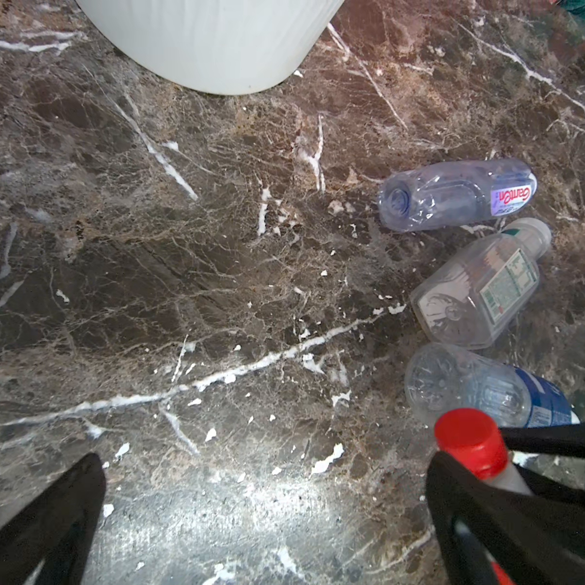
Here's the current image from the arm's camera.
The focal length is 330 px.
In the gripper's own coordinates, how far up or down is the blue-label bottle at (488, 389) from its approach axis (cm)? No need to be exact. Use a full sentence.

For the arm to point straight at the blue-label bottle at (488, 389), its up/down shift in gripper coordinates is 9 cm down.

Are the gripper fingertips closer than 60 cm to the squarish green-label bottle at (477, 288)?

yes

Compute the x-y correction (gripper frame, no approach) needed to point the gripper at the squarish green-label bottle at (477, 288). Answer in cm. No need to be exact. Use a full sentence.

The in-plane displacement from the gripper axis to the squarish green-label bottle at (477, 288) amounts to 17 cm right and 3 cm down.

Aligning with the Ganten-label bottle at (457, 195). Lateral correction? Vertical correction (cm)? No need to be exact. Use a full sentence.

To point right at the Ganten-label bottle at (457, 195), I need to shift 17 cm right and 2 cm up.

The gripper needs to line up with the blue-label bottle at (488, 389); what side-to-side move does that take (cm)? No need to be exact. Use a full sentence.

To be in line with the blue-label bottle at (488, 389), the fingertips should slide 17 cm right.

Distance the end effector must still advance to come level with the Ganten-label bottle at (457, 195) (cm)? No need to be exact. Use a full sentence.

In the gripper's forward direction, the gap from the tips to the Ganten-label bottle at (457, 195) measures 22 cm.

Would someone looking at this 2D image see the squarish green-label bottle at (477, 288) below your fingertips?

No.

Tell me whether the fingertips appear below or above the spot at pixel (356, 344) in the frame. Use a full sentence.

The fingertips appear below the spot at pixel (356, 344) in the frame.

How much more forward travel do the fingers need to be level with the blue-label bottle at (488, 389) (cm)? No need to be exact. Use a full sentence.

The blue-label bottle at (488, 389) lies ahead of the gripper tips, along the gripper axis, by 12 cm.

